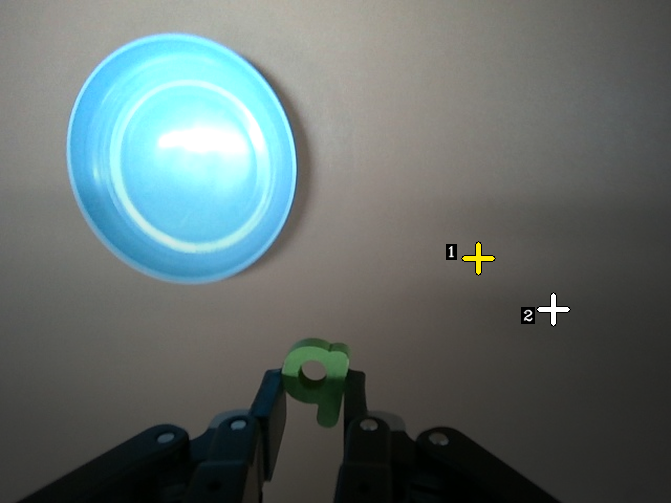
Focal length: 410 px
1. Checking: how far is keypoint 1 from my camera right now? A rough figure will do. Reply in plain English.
From where the picture was taken, keypoint 1 is about 35 cm away.
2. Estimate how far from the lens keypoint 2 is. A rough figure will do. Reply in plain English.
The camera is separated from keypoint 2 by 35 cm.
